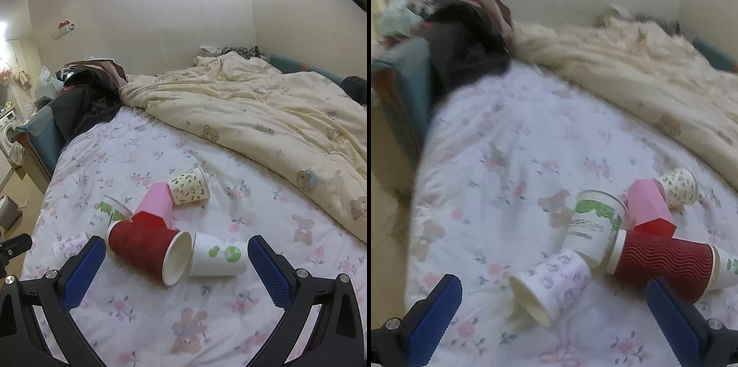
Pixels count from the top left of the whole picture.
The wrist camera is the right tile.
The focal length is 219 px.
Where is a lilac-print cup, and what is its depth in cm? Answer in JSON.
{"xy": [548, 289], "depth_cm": 19.9}
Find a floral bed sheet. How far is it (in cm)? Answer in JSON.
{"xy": [495, 359], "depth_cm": 20.1}
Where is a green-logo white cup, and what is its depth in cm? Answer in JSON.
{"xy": [595, 225], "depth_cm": 25.0}
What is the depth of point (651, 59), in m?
0.63
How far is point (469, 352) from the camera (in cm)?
20.2
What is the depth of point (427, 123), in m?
0.39
